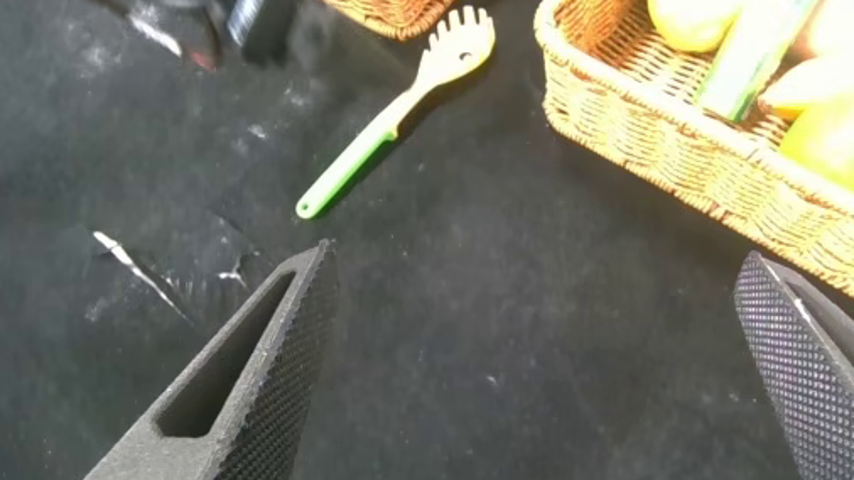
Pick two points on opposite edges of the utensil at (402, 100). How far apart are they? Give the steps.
Real size: about 18.0 cm
Edge pixels: (297, 206), (487, 16)
Apparent size = sqrt((487 - 297)^2 + (206 - 16)^2) = 269 px
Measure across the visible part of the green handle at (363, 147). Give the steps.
Real size: about 10.9 cm
Edge pixels: (297, 213), (419, 94)
Apparent size = sqrt((419 - 297)^2 + (213 - 94)^2) = 170 px
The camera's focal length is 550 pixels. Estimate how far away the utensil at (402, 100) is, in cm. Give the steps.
Depth = focal length * real size / apparent size = 550 * 18.0 / 269 = 36.8 cm
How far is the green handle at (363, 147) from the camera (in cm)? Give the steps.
Depth = focal length * real size / apparent size = 550 * 10.9 / 170 = 35.3 cm
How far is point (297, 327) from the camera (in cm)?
10.4
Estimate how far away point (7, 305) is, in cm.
35.3
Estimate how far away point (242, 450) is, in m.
0.081
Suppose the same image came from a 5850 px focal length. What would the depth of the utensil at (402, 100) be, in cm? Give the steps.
Depth = focal length * real size / apparent size = 5850 * 18.0 / 269 = 391.4 cm
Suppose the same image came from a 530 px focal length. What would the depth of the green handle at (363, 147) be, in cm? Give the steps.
Depth = focal length * real size / apparent size = 530 * 10.9 / 170 = 34.0 cm
